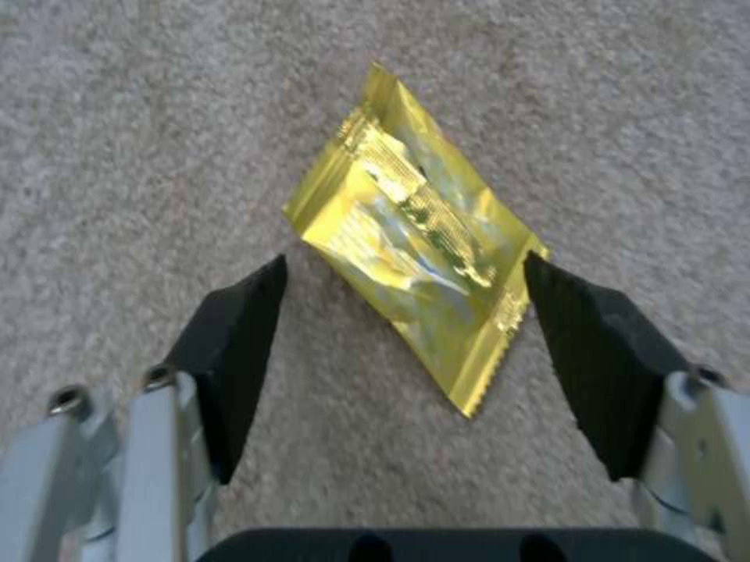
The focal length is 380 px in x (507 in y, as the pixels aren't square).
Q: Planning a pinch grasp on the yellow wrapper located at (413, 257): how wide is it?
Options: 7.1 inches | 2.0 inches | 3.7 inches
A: 2.0 inches
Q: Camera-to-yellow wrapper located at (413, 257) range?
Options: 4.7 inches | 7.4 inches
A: 4.7 inches
